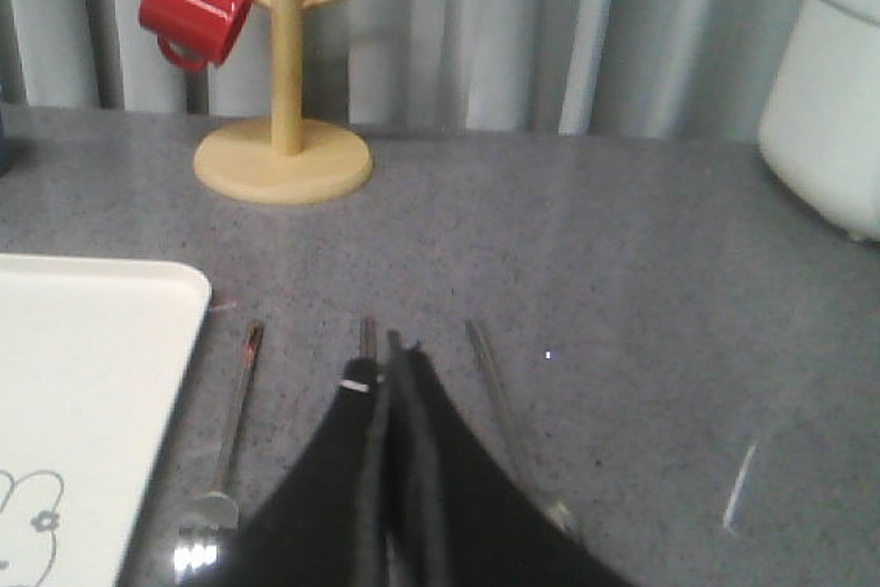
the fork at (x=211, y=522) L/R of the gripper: Left.
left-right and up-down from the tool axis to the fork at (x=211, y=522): Left 77mm; down 179mm.
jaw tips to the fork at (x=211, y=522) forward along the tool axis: 171mm.
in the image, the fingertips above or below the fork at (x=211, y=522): Above.
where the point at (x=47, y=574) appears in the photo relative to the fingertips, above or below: Below.
